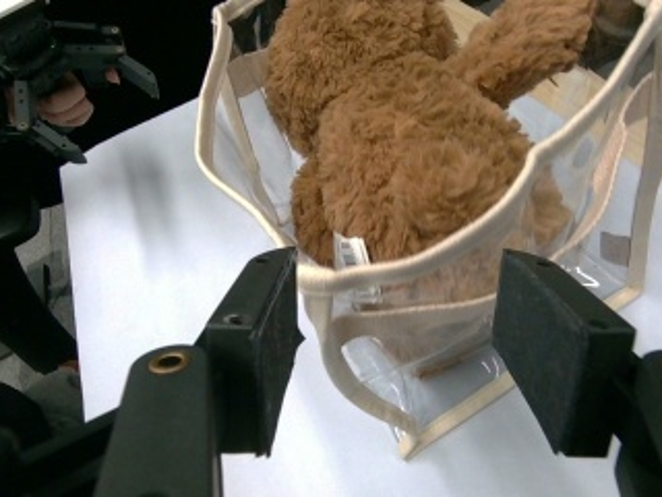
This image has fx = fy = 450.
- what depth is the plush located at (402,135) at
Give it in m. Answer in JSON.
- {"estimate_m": 0.214}
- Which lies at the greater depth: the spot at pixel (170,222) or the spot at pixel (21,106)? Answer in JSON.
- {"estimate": "spot at pixel (170,222)"}
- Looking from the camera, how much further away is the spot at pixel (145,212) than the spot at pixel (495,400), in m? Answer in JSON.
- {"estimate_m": 0.217}
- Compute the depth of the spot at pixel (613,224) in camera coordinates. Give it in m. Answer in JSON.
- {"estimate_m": 0.341}
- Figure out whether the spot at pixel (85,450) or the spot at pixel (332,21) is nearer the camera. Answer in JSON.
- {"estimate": "spot at pixel (85,450)"}
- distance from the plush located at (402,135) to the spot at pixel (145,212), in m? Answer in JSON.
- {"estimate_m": 0.379}
